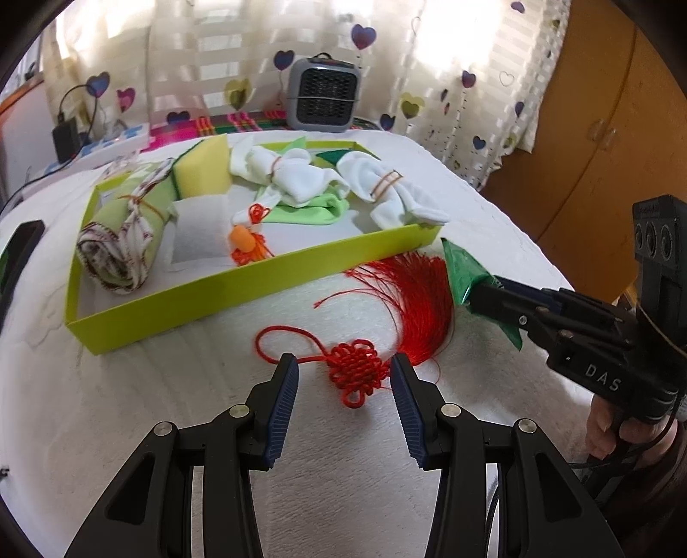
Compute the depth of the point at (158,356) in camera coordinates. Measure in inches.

around 5 in

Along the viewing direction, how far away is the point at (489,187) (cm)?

around 88 cm

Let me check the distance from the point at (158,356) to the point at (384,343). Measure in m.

around 0.14 m

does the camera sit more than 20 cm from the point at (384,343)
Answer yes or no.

no

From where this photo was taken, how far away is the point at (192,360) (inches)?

around 5 in

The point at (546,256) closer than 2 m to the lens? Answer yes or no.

yes

